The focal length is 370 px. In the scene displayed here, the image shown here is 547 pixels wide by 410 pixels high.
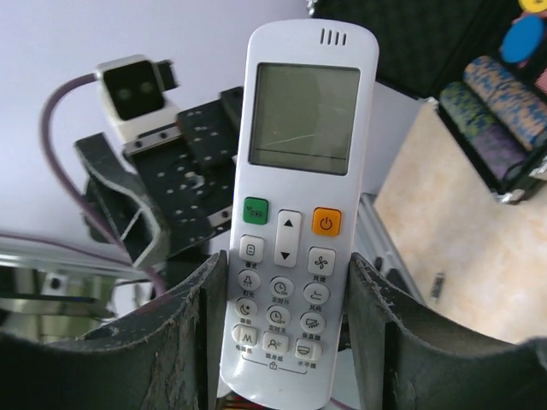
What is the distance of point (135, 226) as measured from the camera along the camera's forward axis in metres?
0.243

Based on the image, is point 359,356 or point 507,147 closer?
point 359,356

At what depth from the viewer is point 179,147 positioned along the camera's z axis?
0.297m

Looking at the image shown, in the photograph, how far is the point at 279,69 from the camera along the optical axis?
0.125m

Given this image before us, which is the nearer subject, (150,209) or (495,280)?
(150,209)

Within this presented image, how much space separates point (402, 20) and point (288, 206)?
46.2cm

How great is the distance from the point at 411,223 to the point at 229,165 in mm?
399

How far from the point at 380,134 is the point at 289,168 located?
0.612 m

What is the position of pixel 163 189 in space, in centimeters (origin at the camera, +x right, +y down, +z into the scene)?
(-8.1, -1.2, 28.0)

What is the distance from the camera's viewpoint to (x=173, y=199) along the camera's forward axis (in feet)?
0.909

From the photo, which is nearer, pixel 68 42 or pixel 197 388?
pixel 197 388

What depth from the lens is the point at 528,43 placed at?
383mm

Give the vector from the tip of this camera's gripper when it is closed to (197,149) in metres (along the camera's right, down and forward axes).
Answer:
(-0.063, -0.063, 0.133)

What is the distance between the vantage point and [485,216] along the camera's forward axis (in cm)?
43.6

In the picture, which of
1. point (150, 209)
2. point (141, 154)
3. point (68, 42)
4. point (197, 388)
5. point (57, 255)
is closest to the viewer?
point (197, 388)

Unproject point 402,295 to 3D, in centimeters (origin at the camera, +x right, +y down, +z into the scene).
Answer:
(3.4, 2.4, 9.6)

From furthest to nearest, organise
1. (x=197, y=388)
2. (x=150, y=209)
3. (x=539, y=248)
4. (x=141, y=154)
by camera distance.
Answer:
1. (x=539, y=248)
2. (x=141, y=154)
3. (x=150, y=209)
4. (x=197, y=388)

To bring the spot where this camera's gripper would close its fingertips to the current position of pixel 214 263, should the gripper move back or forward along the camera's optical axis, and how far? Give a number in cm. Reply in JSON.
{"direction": "back", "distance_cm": 2.3}

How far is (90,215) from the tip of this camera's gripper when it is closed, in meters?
0.236

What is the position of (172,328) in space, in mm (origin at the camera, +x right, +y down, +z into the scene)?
(-21, 26, 78)

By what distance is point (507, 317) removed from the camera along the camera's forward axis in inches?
14.97

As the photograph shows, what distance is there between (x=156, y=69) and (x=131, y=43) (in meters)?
0.343

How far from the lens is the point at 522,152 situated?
0.354 metres

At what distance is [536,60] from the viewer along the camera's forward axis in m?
0.374

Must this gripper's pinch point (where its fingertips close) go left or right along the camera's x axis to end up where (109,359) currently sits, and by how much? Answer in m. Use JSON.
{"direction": "left", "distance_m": 0.028}

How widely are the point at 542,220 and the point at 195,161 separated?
1.139 feet

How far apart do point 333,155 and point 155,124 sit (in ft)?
0.717
